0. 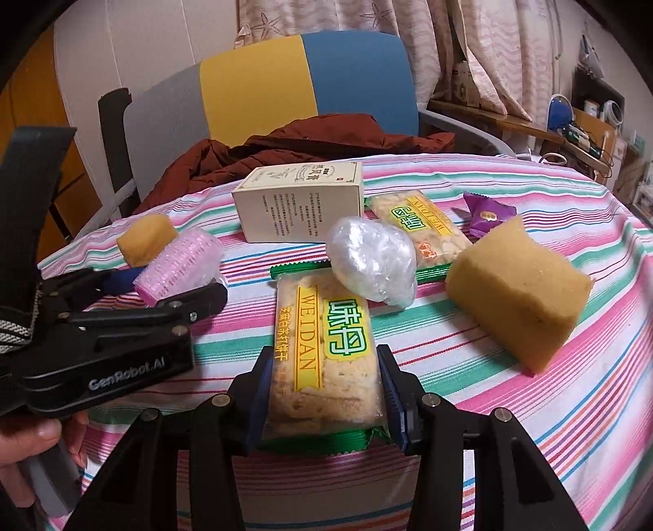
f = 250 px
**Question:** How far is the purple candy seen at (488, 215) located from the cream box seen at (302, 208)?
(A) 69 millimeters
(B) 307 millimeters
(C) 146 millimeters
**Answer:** (C)

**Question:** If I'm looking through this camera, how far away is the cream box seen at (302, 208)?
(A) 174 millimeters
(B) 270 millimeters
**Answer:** (A)

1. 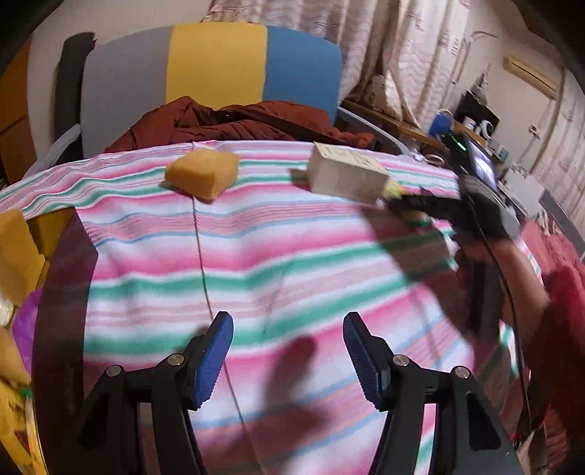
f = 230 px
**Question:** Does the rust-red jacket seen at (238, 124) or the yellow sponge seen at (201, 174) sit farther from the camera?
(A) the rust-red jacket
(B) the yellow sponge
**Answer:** (A)

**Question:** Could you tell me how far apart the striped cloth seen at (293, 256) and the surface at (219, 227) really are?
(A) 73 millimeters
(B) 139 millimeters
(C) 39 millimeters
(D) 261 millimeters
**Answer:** (A)

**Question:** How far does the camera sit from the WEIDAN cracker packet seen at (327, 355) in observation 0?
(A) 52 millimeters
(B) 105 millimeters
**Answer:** (B)

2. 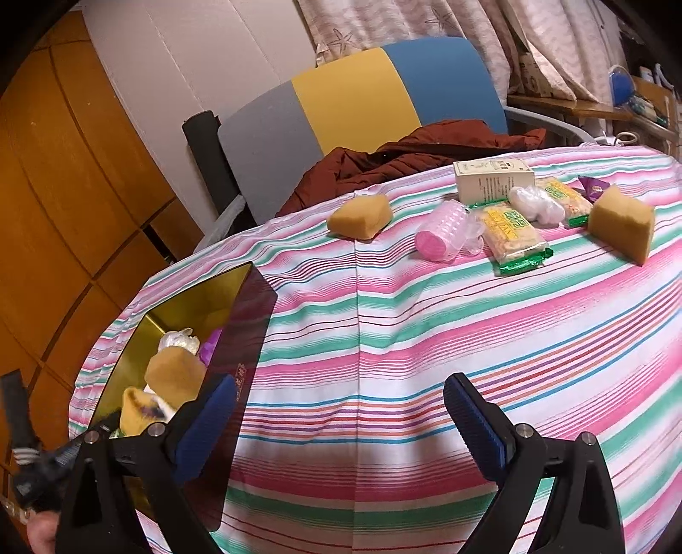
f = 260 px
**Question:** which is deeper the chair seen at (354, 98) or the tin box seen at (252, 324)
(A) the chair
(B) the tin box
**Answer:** (A)

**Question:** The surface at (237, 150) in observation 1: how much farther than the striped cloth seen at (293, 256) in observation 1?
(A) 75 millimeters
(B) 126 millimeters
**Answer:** (B)

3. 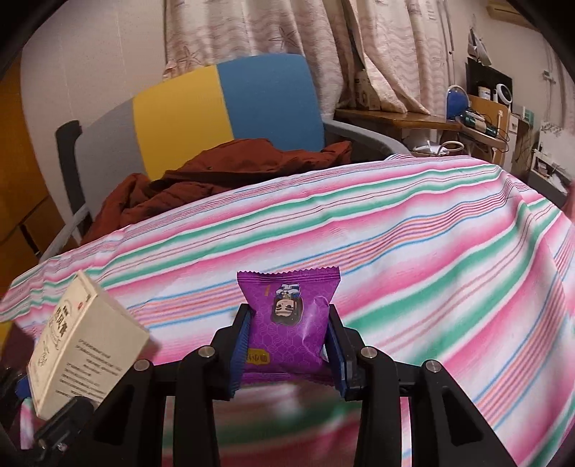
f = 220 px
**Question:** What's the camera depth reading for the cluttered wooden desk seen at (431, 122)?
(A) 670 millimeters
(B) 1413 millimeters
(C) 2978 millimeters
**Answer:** (A)

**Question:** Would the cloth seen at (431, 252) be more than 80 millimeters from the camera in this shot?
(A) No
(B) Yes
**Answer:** (B)

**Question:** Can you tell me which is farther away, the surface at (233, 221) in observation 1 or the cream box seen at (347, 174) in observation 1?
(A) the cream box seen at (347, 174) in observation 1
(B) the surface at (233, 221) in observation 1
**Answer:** (A)

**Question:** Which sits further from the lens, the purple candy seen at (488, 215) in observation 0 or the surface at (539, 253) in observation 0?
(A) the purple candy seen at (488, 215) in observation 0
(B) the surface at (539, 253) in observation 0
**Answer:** (A)

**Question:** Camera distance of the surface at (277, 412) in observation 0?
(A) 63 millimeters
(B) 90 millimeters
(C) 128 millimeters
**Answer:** (B)

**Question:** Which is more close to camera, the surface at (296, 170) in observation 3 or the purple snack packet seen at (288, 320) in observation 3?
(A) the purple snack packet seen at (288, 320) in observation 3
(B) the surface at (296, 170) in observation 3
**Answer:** (A)

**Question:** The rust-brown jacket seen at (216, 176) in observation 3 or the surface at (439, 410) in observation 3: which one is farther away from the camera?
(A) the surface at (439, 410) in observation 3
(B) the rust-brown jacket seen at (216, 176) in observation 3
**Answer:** (B)

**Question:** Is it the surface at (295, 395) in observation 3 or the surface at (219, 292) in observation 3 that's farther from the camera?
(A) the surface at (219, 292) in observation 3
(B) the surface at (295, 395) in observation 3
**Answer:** (A)

